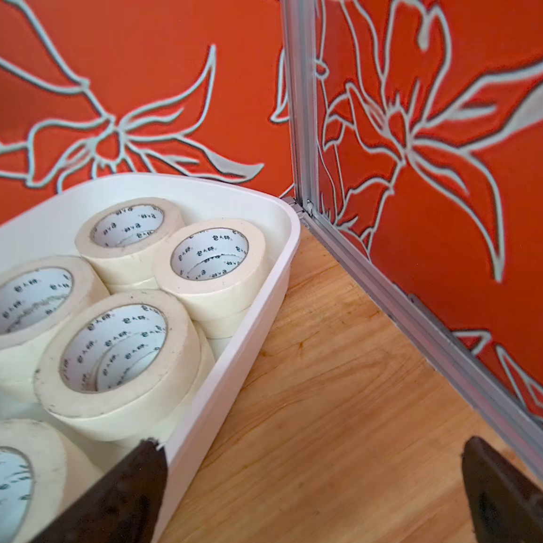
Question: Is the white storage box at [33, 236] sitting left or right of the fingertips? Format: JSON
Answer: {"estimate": "left"}

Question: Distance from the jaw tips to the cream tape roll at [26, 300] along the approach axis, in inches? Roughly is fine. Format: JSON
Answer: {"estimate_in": 7}

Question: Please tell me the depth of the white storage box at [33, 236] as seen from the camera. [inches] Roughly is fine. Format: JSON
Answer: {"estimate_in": 13}

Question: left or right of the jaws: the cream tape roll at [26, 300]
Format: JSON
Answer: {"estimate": "left"}

